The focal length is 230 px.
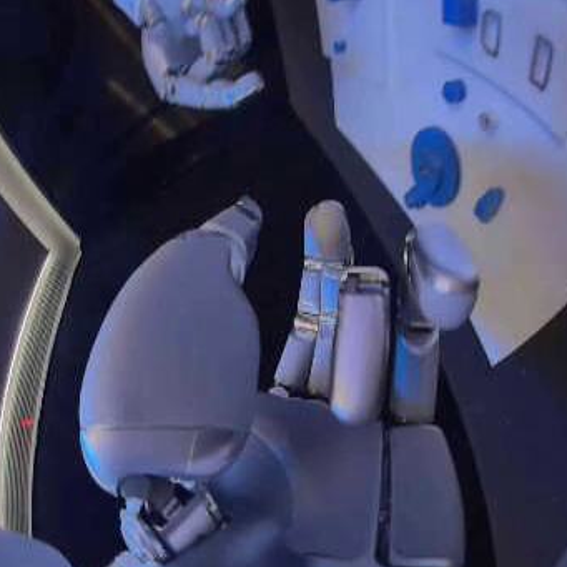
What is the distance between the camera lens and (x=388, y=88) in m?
0.194

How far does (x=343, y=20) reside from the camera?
0.608 ft

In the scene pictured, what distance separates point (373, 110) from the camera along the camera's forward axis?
0.236 metres

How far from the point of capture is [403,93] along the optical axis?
17.8 centimetres

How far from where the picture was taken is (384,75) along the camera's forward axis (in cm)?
18.8

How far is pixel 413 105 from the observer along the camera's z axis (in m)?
0.172

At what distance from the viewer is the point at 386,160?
25.3 cm
